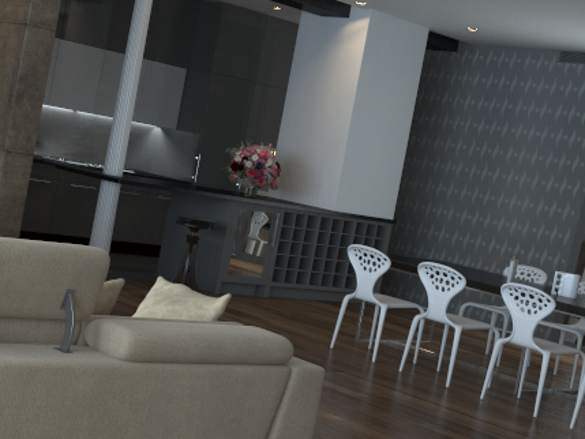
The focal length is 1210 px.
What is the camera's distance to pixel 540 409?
832 cm

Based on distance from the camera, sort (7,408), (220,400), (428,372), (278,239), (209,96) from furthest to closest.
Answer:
(209,96), (278,239), (428,372), (220,400), (7,408)

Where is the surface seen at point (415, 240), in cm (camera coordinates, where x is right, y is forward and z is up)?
(139, 1378, -24)

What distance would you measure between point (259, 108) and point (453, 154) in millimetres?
2412

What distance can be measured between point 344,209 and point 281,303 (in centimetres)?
133

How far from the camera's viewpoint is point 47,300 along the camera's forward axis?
13.2ft

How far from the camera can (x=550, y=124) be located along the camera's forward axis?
1267cm

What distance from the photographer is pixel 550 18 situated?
10661 millimetres

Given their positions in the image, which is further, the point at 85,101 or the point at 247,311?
the point at 85,101

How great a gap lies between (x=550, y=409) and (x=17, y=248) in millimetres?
5389

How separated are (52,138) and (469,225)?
185 inches

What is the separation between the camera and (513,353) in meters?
11.1

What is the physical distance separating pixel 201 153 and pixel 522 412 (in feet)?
21.7

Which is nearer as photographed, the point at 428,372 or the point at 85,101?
the point at 428,372

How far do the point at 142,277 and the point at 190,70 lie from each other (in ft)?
11.1

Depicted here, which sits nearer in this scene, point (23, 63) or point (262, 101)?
point (23, 63)

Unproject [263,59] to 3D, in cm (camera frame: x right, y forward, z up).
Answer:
(-34, 1427, 190)

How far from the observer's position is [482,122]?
43.6 feet

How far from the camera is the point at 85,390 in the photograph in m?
3.94

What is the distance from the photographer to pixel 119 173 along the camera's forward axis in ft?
35.4

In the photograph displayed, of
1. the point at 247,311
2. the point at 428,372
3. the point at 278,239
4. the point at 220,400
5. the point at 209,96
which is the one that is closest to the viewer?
the point at 220,400

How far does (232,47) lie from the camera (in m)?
13.9

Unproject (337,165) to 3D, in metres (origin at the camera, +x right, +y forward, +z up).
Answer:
(0.45, 12.24, 0.55)
